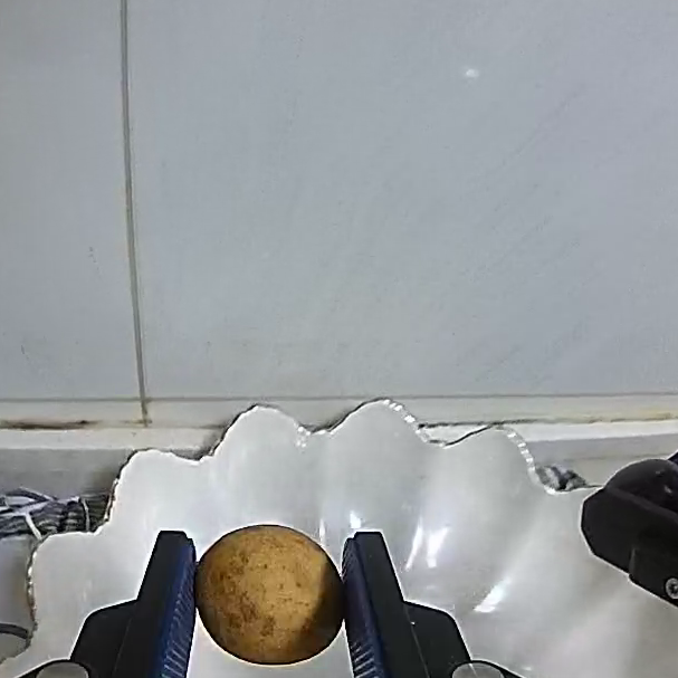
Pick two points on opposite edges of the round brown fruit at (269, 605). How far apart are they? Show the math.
True size ≈ 2.5 cm
Endpoints: (269, 524), (269, 665)
Size in pixels = 665 - 524 = 141 px
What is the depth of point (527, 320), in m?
0.329
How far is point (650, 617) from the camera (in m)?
0.258
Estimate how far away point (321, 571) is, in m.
0.114
